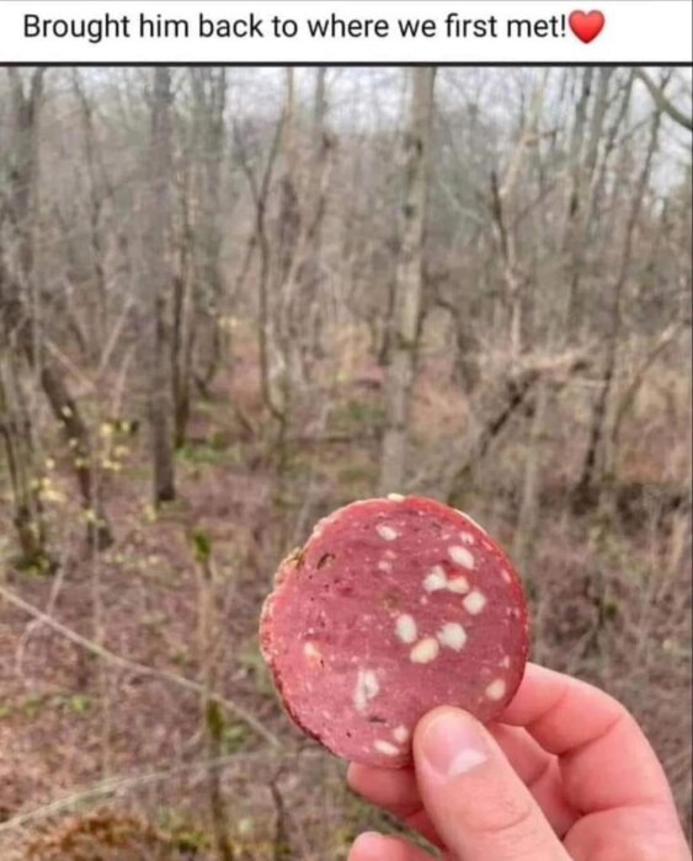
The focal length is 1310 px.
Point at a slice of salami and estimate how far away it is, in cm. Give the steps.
Pixel: (393, 625)
Edge pixels: (282, 699), (504, 554)
Apparent size = √((504 - 282)² + (699 - 554)²) = 265 px
True size ≈ 6.2 cm
Depth = focal length · true size / apparent size = 1310 · 6.2 / 265 = 30.6 cm
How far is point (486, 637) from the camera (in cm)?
30.8
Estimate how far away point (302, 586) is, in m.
0.308
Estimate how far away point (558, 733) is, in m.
0.375
